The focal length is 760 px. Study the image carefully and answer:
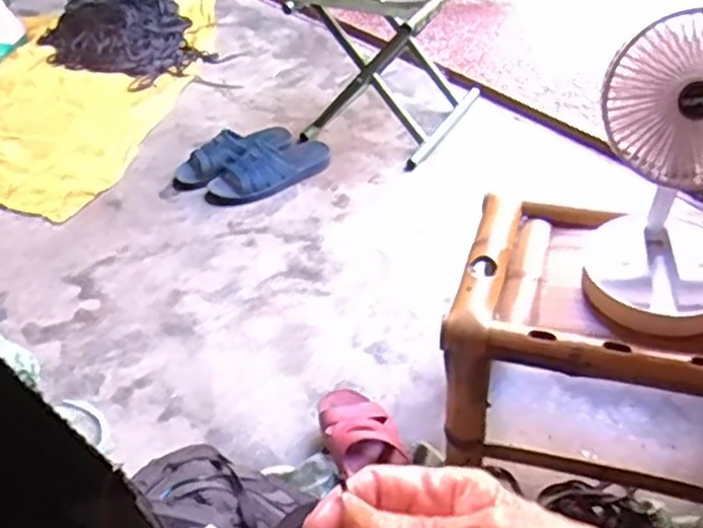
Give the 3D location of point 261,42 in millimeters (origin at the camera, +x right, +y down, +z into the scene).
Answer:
(-234, -577, 1956)

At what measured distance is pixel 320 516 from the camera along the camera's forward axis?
0.28 metres

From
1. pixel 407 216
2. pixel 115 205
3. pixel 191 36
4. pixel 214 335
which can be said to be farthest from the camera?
pixel 191 36

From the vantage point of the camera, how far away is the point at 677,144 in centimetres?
71.0

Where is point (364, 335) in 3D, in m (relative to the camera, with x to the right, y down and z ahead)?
(0.019, 0.108, 1.142)

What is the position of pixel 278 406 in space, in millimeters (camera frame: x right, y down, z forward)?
(-103, 201, 1072)

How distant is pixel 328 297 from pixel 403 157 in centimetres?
40.8

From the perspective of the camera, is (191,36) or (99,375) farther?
(191,36)

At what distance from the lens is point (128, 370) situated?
3.725ft

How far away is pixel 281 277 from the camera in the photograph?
1.25m

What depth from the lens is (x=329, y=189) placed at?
1.45 metres

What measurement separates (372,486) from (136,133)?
4.948 ft

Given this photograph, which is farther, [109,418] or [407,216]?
[407,216]

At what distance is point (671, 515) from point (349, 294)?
54.7 cm

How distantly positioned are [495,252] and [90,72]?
1.38m

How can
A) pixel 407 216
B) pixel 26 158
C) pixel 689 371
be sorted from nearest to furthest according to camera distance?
pixel 689 371 < pixel 407 216 < pixel 26 158

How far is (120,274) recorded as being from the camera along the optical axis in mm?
1302

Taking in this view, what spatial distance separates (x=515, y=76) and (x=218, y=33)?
31.55 inches

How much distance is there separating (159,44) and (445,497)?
71.16 inches

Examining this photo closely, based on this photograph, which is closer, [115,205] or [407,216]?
[407,216]

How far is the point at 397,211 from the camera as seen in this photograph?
1352mm

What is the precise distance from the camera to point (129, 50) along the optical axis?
1.88 metres

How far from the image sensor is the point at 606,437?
0.98m
